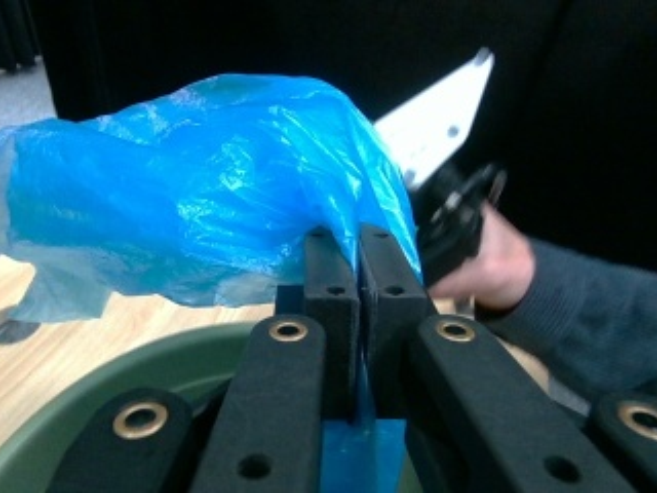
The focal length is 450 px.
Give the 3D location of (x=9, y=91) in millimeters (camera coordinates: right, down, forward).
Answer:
(-1471, -714, 1959)

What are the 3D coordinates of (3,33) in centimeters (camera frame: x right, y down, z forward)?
(-149.9, -97.9, 195.6)

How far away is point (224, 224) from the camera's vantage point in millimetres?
112

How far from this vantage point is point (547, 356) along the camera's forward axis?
0.321 m

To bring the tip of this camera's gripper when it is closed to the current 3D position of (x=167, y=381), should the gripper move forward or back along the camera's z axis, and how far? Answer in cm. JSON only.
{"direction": "forward", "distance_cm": 8.6}

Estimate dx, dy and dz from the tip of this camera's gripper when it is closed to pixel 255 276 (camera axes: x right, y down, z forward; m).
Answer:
(-0.022, 0.000, 0.001)

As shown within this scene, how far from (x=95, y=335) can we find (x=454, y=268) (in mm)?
341

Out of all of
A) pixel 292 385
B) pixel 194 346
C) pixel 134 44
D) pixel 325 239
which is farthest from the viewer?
pixel 134 44

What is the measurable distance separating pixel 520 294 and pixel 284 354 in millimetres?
274

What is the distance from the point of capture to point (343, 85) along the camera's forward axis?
121.4 cm

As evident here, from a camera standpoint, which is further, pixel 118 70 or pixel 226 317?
pixel 118 70

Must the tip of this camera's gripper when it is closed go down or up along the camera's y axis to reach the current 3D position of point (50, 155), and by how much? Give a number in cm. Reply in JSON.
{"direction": "up", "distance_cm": 3.2}

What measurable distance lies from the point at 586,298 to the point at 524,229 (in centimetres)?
112.7

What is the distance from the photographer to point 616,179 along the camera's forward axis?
46.60 inches

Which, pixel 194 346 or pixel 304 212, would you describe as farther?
pixel 194 346

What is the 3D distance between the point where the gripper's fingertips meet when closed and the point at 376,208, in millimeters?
21

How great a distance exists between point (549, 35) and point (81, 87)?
1.270 metres

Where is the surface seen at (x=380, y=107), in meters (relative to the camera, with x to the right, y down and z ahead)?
(0.140, -0.378, 1.225)

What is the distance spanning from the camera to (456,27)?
3.518 feet

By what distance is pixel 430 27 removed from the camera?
1.087m

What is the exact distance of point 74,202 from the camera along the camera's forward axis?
11.6 centimetres

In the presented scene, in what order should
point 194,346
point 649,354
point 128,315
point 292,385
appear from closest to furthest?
point 292,385, point 194,346, point 649,354, point 128,315

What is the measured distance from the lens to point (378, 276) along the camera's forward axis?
0.085 meters

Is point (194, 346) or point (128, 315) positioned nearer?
point (194, 346)

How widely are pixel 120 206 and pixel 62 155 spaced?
2.2cm

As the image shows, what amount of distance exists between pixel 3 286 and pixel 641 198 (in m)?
1.386

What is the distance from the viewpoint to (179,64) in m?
1.286
